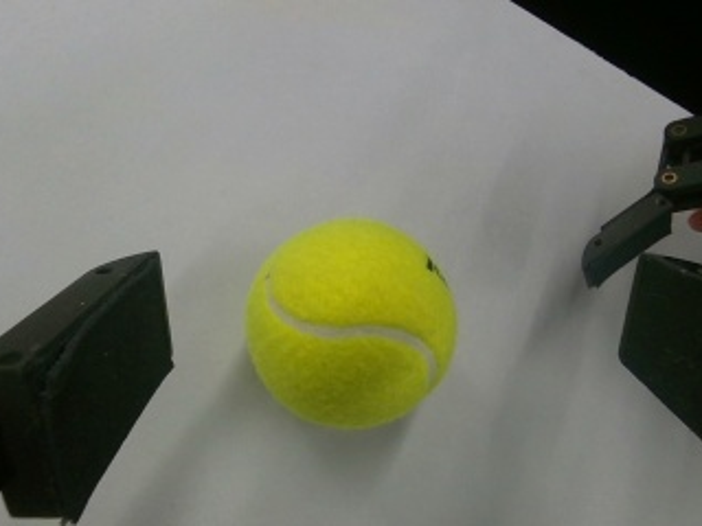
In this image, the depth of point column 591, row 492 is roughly 192mm.
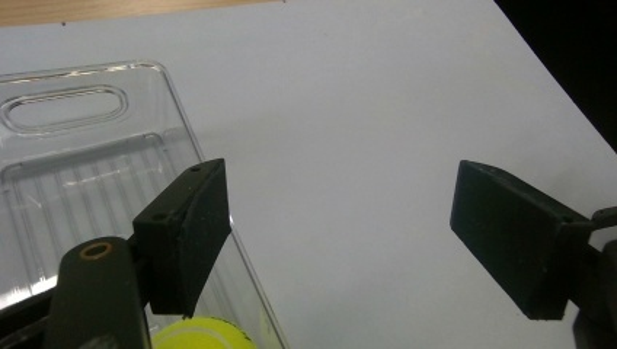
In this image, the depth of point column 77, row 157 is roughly 205mm.
